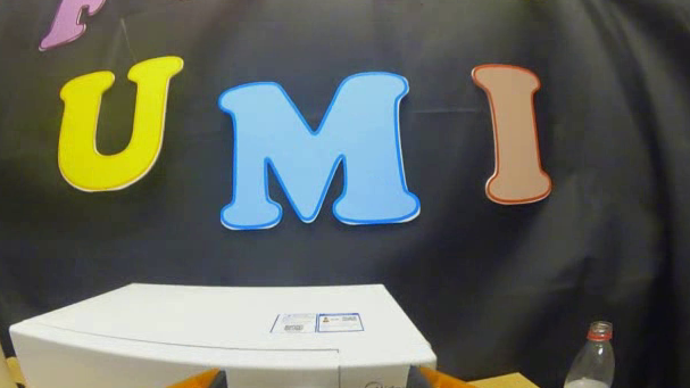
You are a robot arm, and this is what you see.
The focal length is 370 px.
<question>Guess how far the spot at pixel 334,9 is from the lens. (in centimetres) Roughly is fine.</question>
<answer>67 cm</answer>
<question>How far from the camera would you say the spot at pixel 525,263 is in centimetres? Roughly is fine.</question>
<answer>60 cm</answer>
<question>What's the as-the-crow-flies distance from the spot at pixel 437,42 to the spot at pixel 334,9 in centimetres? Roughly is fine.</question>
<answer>22 cm</answer>
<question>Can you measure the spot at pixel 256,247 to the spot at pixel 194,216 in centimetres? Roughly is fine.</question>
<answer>13 cm</answer>
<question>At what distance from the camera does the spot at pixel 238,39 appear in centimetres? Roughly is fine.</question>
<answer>67 cm</answer>
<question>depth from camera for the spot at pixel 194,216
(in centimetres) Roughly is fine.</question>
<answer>63 cm</answer>
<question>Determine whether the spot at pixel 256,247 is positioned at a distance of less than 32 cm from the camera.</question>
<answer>no</answer>
